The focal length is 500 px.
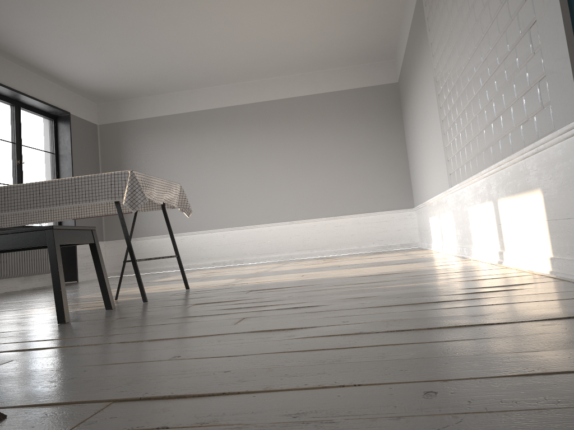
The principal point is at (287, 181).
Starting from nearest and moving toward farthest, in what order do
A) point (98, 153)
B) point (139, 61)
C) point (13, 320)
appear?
1. point (13, 320)
2. point (139, 61)
3. point (98, 153)

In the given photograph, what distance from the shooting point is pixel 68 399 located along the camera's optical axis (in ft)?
3.17

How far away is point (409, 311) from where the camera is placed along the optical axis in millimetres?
1632

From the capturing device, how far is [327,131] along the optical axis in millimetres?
8003

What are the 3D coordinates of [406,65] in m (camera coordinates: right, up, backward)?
(1.60, 1.55, -6.66)

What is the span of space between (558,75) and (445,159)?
2.60 metres

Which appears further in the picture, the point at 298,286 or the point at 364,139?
the point at 364,139

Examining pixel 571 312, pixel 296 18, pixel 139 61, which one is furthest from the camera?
pixel 139 61

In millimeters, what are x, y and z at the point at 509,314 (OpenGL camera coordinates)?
(620, -372, -1379)

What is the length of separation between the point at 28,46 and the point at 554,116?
6153 mm

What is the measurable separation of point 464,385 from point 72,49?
666 centimetres

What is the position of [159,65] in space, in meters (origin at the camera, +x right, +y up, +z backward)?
(-1.85, 1.68, -7.19)

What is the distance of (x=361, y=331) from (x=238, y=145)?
22.9 feet

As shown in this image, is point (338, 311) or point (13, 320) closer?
point (338, 311)

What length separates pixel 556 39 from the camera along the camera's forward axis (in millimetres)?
1881

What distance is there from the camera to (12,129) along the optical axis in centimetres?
679

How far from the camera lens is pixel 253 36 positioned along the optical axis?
652 centimetres

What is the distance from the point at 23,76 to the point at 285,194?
13.5ft

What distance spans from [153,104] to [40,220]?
493 centimetres

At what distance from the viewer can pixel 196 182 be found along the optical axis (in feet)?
27.1

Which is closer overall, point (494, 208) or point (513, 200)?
point (513, 200)

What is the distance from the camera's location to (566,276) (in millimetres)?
2043

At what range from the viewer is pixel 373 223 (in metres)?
7.73
